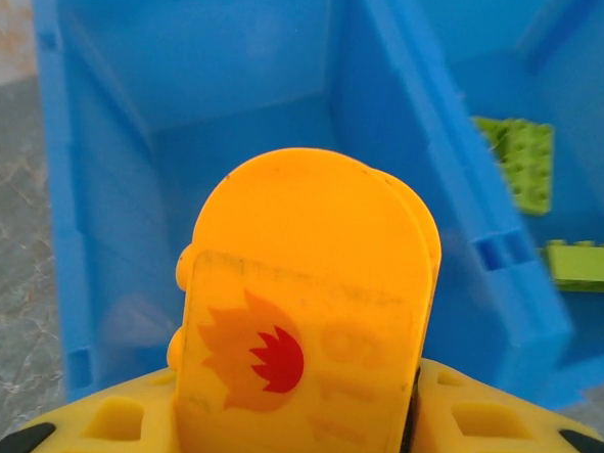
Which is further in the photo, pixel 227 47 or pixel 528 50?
pixel 528 50

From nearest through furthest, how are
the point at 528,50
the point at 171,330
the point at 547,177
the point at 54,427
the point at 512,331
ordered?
1. the point at 54,427
2. the point at 512,331
3. the point at 171,330
4. the point at 547,177
5. the point at 528,50

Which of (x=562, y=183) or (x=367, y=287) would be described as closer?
(x=367, y=287)

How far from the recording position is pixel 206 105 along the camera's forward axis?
0.27m

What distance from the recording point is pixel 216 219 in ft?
0.21

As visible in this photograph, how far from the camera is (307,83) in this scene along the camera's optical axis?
26.9 cm

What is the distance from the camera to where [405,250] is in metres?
0.06

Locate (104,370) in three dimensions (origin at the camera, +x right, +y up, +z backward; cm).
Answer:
(-6.5, -4.7, -13.0)

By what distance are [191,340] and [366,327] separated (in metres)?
0.03

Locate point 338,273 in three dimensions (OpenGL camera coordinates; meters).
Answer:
(0.006, -0.007, -0.062)

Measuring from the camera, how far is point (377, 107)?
0.20 meters

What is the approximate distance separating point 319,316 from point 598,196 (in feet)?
0.91

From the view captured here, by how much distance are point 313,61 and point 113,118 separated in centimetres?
12.3

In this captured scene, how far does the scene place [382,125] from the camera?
195 millimetres

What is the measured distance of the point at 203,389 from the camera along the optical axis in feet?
0.22

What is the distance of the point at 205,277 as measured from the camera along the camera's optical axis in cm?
6.5

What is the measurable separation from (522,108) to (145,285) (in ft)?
0.91
